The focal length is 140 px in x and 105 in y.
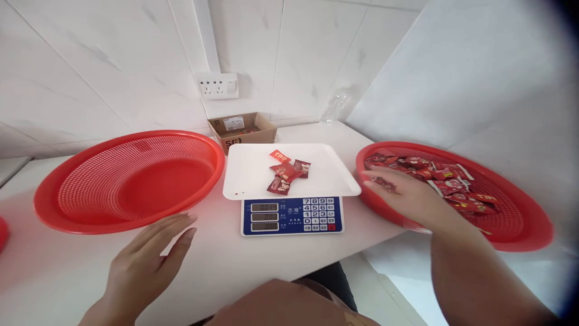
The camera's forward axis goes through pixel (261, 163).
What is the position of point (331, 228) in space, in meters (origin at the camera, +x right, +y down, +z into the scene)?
(0.155, 0.191, 0.318)

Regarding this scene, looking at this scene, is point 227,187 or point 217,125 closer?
point 227,187

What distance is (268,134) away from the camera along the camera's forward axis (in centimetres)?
49.5

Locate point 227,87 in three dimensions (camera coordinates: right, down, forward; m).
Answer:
(-0.106, -0.304, 0.429)

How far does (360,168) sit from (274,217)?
0.260 metres

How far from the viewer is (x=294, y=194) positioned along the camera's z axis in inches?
12.56

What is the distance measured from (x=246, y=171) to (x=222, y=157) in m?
0.080

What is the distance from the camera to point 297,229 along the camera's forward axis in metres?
0.315

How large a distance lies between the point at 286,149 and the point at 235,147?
0.461 feet

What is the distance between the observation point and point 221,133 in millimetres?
580

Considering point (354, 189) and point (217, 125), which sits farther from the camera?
point (217, 125)

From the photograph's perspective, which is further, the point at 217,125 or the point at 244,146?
the point at 217,125

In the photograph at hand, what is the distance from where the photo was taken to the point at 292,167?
0.325 meters

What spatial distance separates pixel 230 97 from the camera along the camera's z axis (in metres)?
0.469

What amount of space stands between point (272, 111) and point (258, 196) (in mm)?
470

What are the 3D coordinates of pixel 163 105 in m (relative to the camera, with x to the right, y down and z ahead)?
(-0.312, -0.242, 0.448)

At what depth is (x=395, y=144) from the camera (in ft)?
1.315

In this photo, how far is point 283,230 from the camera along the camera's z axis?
1.029 feet

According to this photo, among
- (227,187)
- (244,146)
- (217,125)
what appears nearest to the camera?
(227,187)

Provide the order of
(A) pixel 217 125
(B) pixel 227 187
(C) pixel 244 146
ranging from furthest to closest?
(A) pixel 217 125 > (C) pixel 244 146 > (B) pixel 227 187

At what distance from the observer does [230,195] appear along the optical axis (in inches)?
11.61

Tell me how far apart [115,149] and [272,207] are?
464 millimetres

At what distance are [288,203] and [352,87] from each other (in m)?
0.643
